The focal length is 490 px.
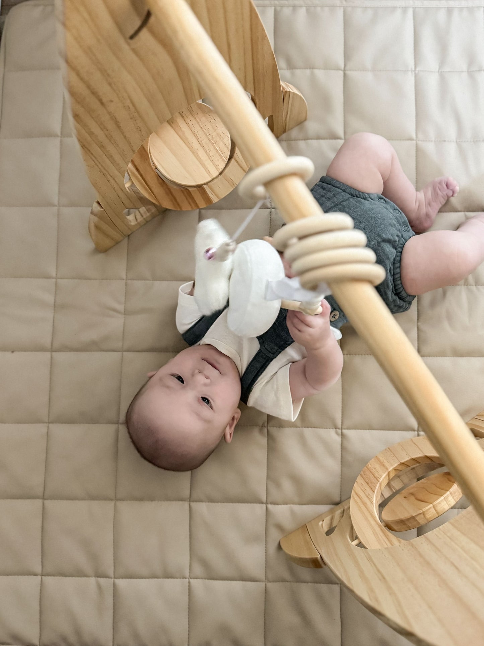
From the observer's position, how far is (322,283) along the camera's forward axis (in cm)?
38

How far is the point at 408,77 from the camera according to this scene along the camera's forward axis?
105cm

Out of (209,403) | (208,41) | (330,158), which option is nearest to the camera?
(208,41)

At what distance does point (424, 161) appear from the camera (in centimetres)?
104

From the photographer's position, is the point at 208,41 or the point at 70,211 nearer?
the point at 208,41

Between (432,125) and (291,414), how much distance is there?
2.22ft

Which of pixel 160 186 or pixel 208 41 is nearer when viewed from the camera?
pixel 208 41

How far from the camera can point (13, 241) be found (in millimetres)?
1043

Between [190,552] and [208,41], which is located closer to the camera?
[208,41]

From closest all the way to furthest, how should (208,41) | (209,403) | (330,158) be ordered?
(208,41)
(209,403)
(330,158)

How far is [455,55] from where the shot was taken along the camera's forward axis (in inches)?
41.3

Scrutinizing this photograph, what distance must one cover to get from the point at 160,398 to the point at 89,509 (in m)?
0.31

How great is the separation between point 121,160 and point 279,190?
0.45 metres

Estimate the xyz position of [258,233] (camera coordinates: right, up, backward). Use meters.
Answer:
(0.03, 0.19, -1.03)

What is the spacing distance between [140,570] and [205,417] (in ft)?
1.16

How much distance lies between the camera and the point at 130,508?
3.18 feet

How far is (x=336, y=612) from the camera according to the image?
93cm

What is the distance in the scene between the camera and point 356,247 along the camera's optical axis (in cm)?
36

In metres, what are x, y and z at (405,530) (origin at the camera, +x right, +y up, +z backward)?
(0.26, -0.33, -0.77)

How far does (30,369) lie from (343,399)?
0.64 metres

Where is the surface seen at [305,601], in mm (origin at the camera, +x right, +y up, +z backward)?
(121, -526, -931)

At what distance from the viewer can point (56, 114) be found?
1071mm

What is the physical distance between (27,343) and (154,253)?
0.32 meters
